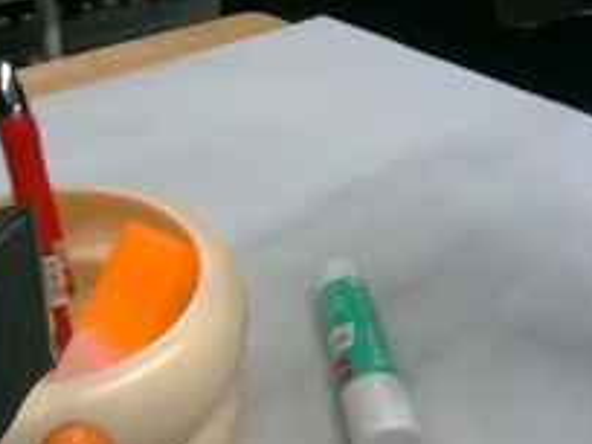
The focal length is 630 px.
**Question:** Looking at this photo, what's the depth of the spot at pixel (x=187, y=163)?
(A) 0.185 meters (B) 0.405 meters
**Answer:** (B)

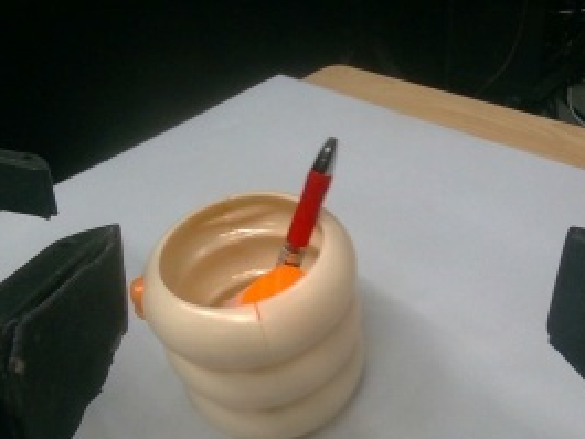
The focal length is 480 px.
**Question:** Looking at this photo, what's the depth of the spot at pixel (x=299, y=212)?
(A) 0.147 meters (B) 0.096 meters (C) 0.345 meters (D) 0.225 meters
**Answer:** (D)

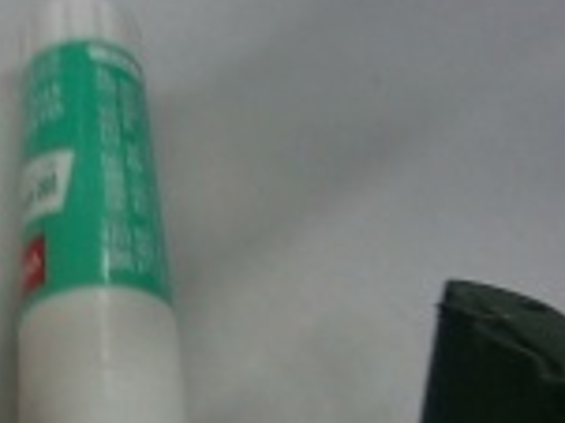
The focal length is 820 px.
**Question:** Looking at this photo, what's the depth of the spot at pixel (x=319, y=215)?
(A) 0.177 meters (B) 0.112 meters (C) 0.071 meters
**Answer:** (A)

